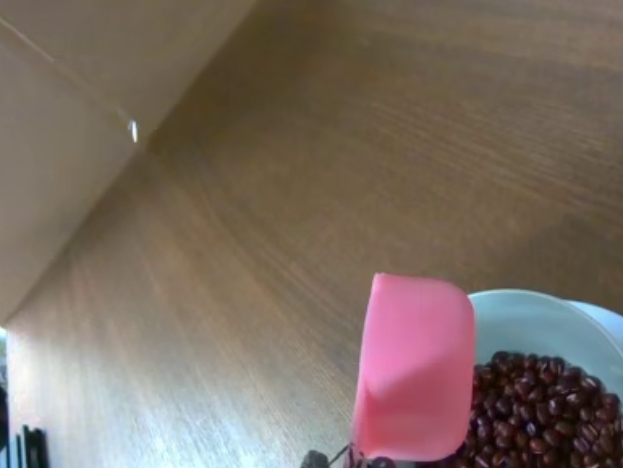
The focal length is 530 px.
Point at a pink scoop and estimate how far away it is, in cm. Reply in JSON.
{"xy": [413, 405], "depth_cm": 9.5}
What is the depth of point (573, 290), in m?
0.30
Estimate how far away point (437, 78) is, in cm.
47.0
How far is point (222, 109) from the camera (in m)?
0.74
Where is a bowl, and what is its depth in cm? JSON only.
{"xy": [528, 323], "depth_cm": 22.7}
